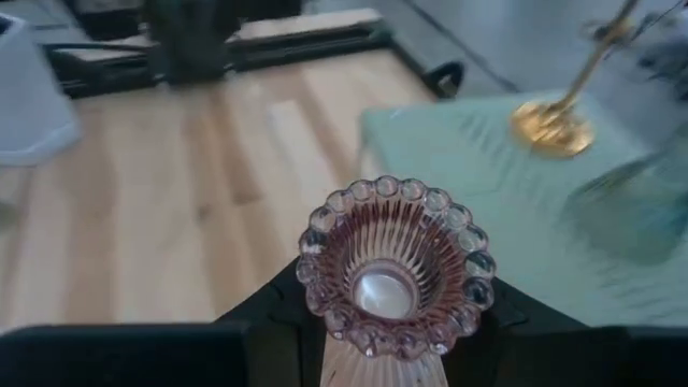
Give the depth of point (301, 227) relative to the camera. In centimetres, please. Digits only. 41.4
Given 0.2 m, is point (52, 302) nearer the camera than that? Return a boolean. False
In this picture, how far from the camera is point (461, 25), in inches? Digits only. 109.5
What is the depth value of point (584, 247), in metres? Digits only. 0.232
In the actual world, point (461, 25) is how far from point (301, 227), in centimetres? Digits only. 291.6
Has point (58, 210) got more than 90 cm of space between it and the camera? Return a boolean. False
